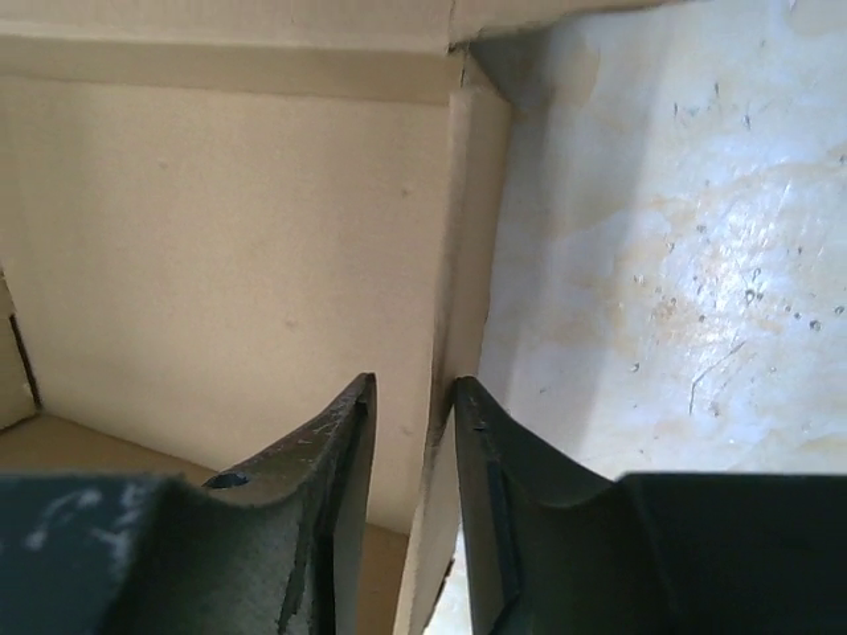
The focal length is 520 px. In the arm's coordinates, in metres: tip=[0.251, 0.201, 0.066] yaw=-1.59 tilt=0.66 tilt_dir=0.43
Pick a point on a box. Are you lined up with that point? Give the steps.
Box: at (252, 188)
Going straight down, the gripper lands at: (457, 336)
Offset right in the image ≈ -0.085 m
Offset up in the image ≈ 0.053 m
Image right, in the arm's axes = (cos(yaw), sin(yaw)) = (cos(-1.59), sin(-1.59)) = (-0.019, -1.000)
Image up, in the arm's axes = (-sin(yaw), cos(yaw)) = (1.000, -0.019)
Move = offset right × image right + offset up × image up = -0.085 × (-0.019, -1.000) + 0.053 × (1.000, -0.019) = (0.055, 0.084) m
New position = tip + move = (0.251, 0.201) + (0.055, 0.084) = (0.306, 0.285) m
Length of the move = √(0.055² + 0.084²) = 0.100 m
Lined up (within 0.02 m)? 0.100 ≥ 0.02, so no
